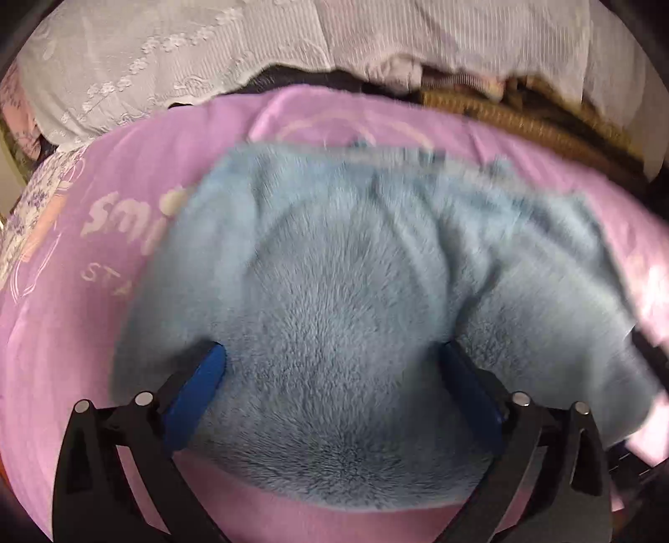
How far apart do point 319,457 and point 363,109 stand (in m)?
0.309

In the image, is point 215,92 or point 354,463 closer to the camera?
point 354,463

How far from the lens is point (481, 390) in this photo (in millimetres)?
72

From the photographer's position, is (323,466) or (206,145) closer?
(323,466)

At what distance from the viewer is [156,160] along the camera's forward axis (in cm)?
22.8

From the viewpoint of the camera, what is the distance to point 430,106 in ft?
1.052

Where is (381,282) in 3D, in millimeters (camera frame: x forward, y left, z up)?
(121, -24, -4)

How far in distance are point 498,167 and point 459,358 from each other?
0.156m

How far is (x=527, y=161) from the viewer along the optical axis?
18.6 cm

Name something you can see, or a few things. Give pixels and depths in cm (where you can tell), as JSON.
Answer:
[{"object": "light blue fluffy garment", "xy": [356, 272], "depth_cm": 12.6}, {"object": "pink blanket", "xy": [63, 313]}]

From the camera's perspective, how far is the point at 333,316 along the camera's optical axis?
0.375ft

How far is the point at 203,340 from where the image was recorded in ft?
0.351

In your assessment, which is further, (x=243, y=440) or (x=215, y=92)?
(x=215, y=92)

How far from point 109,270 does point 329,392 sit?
0.667ft

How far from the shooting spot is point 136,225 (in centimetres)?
18.3

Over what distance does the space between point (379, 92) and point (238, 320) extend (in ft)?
1.466

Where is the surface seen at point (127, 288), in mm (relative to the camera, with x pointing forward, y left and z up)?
(154, 158, -10)

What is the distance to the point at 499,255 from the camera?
0.121 m
